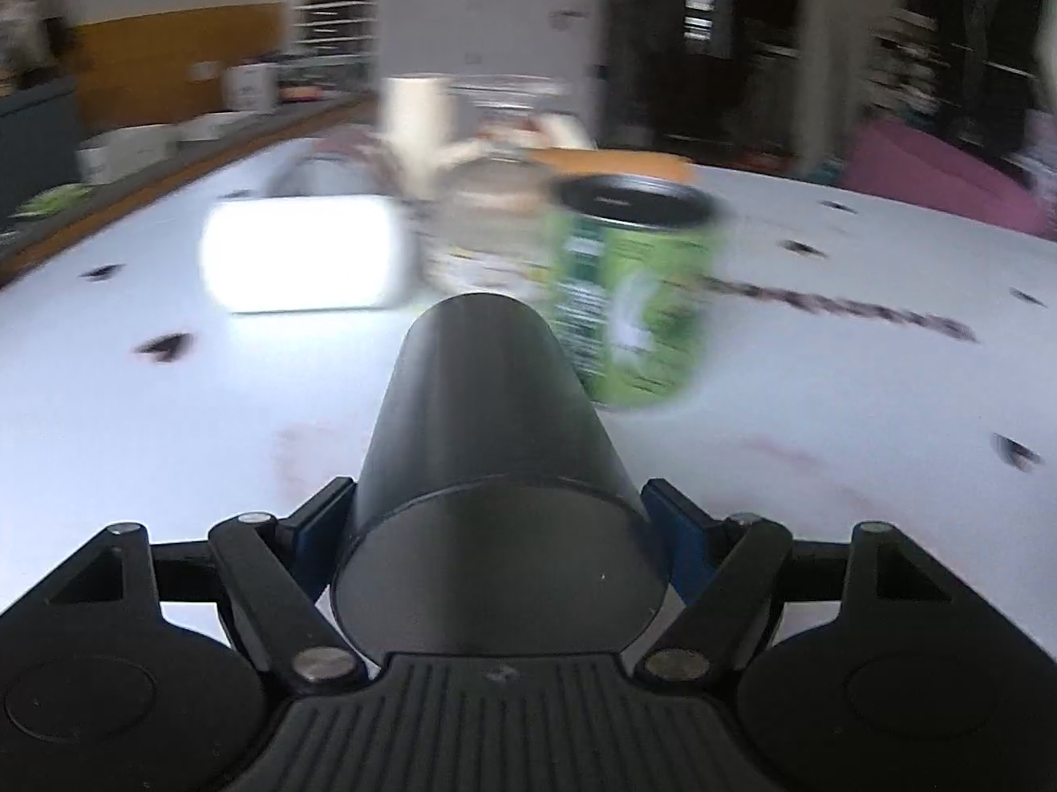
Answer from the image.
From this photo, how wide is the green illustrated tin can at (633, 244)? 2.5 inches.
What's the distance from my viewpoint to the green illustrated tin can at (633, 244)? 8.2 inches.
